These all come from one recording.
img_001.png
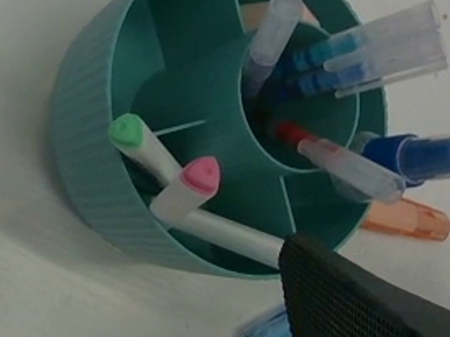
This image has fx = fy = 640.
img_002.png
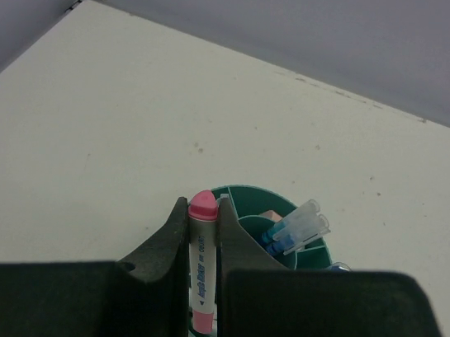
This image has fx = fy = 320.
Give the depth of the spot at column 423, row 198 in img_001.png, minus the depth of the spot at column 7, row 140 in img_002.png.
8.7cm
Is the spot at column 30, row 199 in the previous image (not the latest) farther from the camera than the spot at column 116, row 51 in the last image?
no
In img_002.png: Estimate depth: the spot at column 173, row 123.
45.7cm
